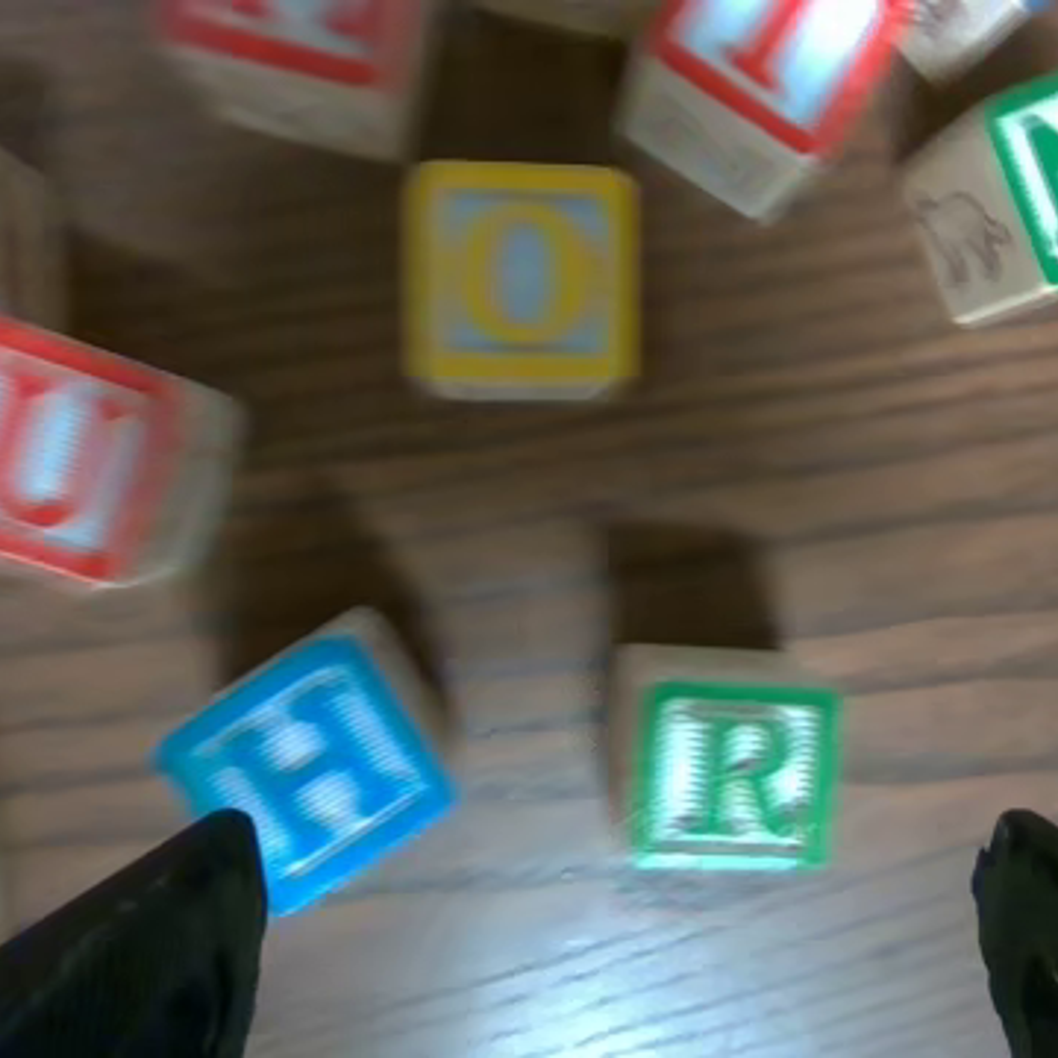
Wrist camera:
Input: If the block @ x=304, y=750 were pushed to the left in the image, would it end up nearer the photo's centre?
Output: No.
Input: Switching this landscape shot to portrait by rotating it 90 degrees to the right, is the yellow-bordered cube @ x=521, y=230 below or above the block @ x=304, y=750?
Output: Below.
Input: If this image loads line by line from the bottom up, which of the block @ x=304, y=750 or the yellow-bordered cube @ x=521, y=230 appears on screen first?
Output: The block.
